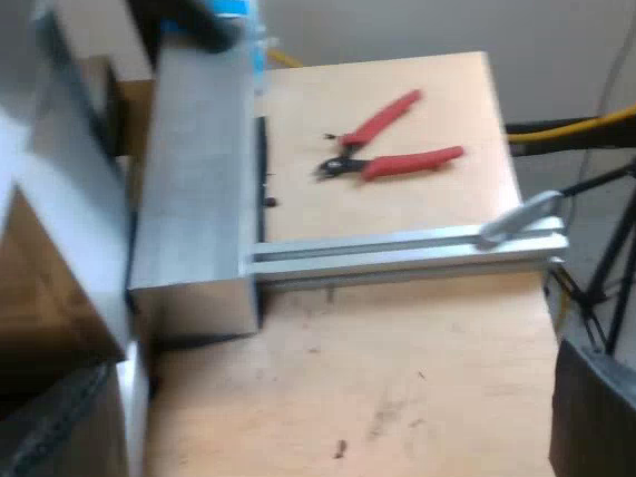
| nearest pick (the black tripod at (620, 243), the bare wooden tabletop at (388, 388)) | The bare wooden tabletop. |
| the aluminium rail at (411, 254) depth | 536 mm. |
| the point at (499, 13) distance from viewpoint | 1208 mm. |
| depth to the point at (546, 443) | 464 mm. |
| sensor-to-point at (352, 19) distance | 1197 mm. |
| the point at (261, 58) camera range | 704 mm. |
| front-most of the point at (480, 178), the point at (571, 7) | The point at (480, 178). |
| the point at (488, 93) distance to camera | 678 mm. |
